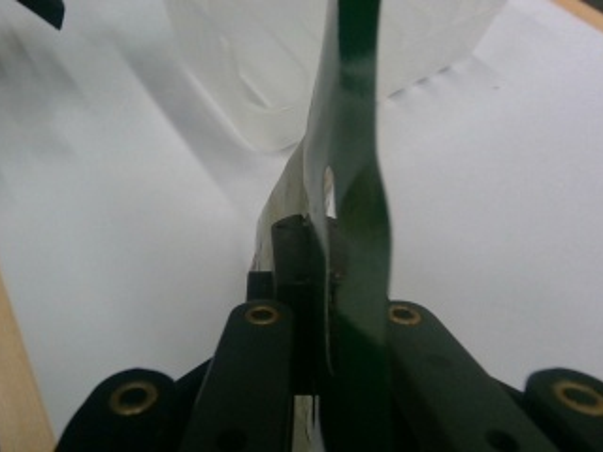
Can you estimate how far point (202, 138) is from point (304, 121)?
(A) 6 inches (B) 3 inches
B
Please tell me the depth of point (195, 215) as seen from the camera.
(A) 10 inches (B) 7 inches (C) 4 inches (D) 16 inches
A
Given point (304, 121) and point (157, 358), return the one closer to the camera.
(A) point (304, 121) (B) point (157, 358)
B
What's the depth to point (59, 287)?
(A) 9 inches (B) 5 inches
A
